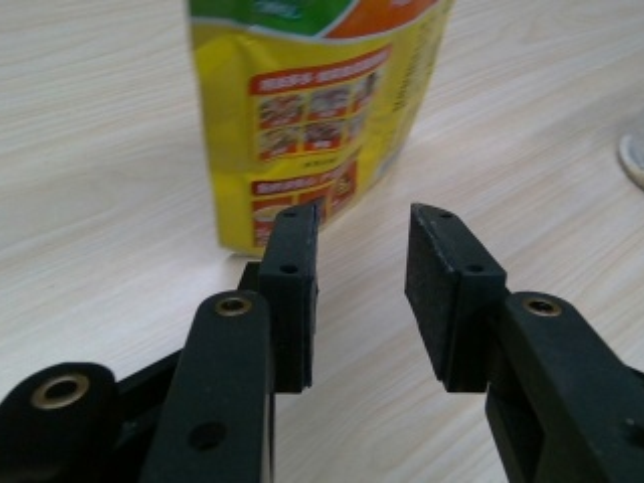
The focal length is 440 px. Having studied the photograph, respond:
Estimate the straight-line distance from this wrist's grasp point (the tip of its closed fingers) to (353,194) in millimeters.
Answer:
94

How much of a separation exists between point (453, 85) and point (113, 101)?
21.8cm

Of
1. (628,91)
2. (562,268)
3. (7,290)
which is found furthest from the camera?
(628,91)

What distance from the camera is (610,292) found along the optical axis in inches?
8.17

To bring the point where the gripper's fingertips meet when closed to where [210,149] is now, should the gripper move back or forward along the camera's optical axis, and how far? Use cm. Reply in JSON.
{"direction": "forward", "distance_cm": 3.2}

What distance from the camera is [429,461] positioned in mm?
156

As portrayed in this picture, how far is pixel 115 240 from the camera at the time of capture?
0.20 m

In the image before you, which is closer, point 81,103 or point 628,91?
point 81,103

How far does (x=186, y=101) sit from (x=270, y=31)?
0.16 meters

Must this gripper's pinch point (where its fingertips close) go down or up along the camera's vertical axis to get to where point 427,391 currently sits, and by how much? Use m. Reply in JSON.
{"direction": "down", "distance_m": 0.052}

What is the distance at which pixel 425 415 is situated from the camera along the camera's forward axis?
16.6 centimetres

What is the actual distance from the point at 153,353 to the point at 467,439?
12.4cm

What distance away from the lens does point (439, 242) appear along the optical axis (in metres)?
0.09

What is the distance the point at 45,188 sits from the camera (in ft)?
0.70

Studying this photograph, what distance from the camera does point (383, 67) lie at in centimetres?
14.7

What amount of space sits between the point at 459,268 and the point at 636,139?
261 mm

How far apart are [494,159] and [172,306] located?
196 mm

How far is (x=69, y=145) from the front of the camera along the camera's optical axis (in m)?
0.23

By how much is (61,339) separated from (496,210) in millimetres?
211

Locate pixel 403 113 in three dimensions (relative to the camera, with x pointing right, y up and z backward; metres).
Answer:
(0.036, 0.056, -0.190)

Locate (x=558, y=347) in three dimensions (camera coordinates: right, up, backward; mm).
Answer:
(34, -15, -62)

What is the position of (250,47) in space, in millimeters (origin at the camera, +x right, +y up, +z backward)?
(-19, 51, -116)

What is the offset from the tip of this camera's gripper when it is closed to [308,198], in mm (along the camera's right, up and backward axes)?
(-18, 25, -63)

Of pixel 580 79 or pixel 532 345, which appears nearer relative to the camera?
pixel 532 345

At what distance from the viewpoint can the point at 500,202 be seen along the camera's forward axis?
0.24 metres

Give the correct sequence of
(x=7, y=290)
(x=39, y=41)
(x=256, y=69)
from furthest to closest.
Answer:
(x=39, y=41)
(x=7, y=290)
(x=256, y=69)
